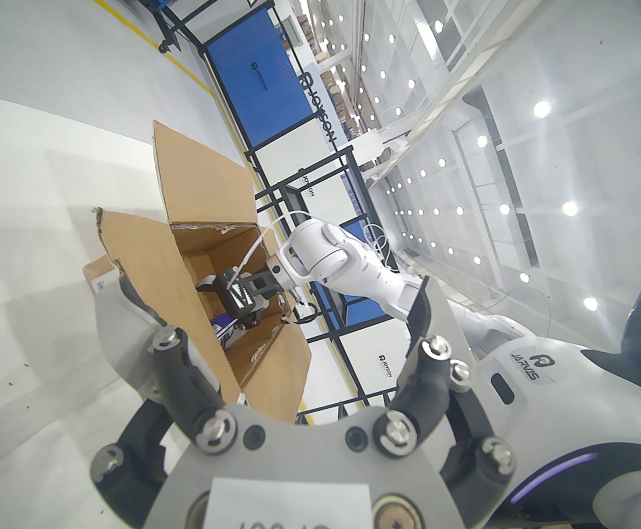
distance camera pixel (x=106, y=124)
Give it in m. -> About 1.234 metres.
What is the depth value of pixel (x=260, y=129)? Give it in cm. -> About 311.4 centimetres.
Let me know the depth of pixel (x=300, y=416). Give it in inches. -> About 72.2 inches.
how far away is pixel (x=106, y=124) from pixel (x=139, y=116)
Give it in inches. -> About 13.8 inches.
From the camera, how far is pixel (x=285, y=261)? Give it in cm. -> About 42.5 centimetres.
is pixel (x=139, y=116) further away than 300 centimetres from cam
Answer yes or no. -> No.
